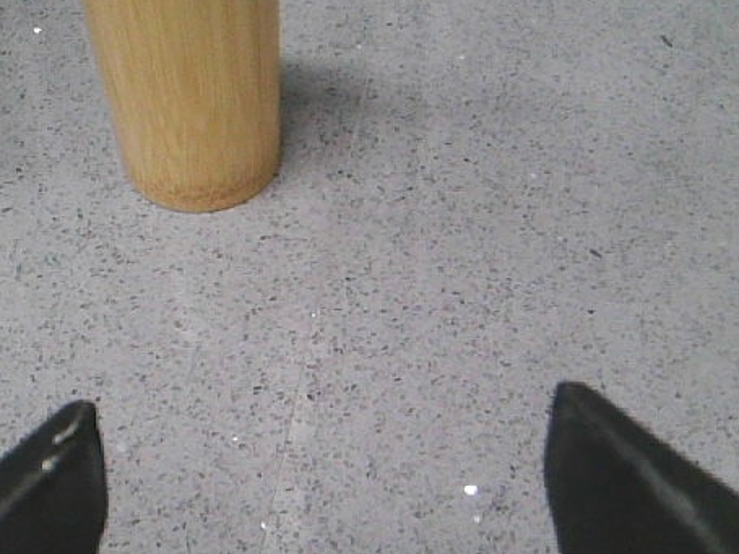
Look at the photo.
foreground pick, the surface at (x=416, y=106) vs the surface at (x=203, y=283) ... The surface at (x=203, y=283).
foreground pick, the surface at (x=416, y=423) vs the surface at (x=353, y=101) ... The surface at (x=416, y=423).
the surface at (x=689, y=441) observed depth ... 332 millimeters.
the surface at (x=267, y=83) distance to camera ... 334 millimeters.
the surface at (x=20, y=189) camera distance ... 375 millimeters.
the surface at (x=20, y=189) to the surface at (x=203, y=283) straight line ... 107 millimeters.
true distance the surface at (x=416, y=423) to the surface at (x=689, y=441) ... 108 millimeters.
